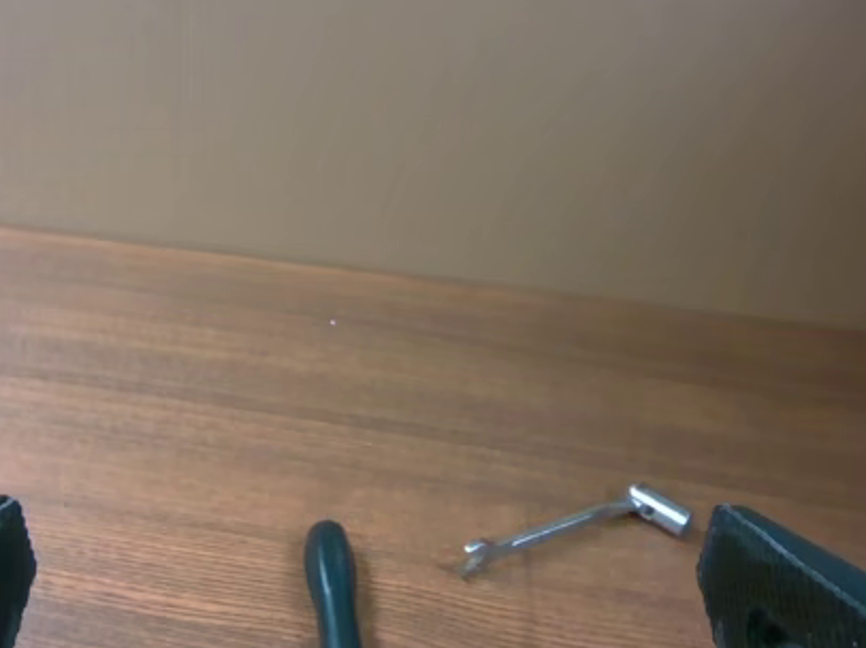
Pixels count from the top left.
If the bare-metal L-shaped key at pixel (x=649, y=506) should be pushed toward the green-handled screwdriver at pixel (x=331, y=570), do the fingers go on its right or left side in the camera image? right
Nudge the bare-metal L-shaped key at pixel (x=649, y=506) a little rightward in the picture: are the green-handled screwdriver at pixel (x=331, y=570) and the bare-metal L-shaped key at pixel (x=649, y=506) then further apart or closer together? further apart
